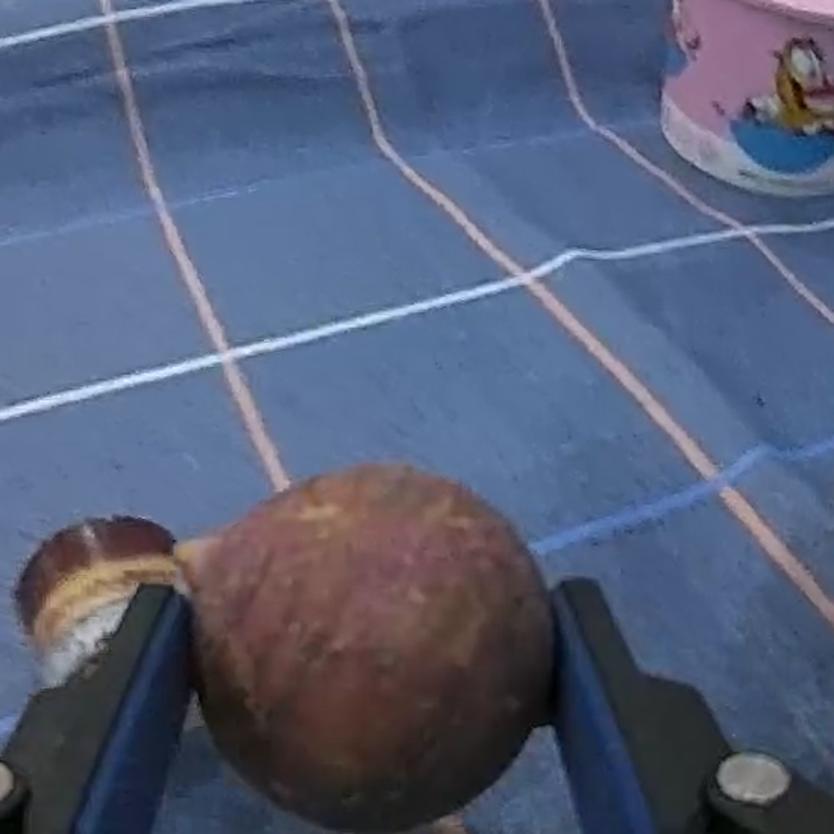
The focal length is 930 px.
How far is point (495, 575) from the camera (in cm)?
10.3
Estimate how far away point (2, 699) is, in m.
0.161
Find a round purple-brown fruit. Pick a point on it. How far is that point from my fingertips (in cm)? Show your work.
Where the fingertips would meet: at (363, 611), depth ≈ 13.1 cm
Round purple-brown fruit: at (373, 649), depth ≈ 9.6 cm
Ahead = object depth - fingertip depth = 9.6 - 13.1 = -3.5 cm
Right of the fingertips ≈ 0.1 cm
Down from the fingertips ≈ -0.5 cm
Total distance = sqrt(ahead^2 + right^2 + down^2) = sqrt((-3.5)^2 + 0.1^2 + (-0.5)^2) = 3.5 cm
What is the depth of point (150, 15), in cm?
33.3
